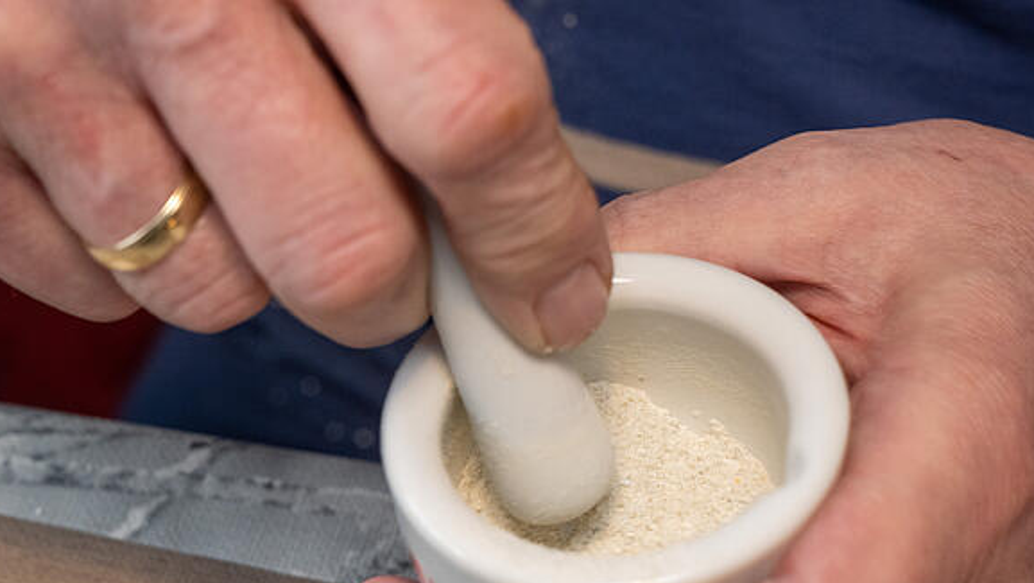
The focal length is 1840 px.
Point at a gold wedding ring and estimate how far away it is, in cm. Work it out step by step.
Location: (156, 230)
Edge pixels: (108, 268), (206, 189)
Span in pixels = sqrt((206 - 108)**2 + (268 - 189)**2) = 126 px
True span ~ 2.0 cm
Distance = focal length * true span / span in pixels = 1840 * 2.0 / 126 = 29.2 cm
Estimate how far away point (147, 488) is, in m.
0.38
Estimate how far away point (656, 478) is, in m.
0.32
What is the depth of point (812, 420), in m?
0.29
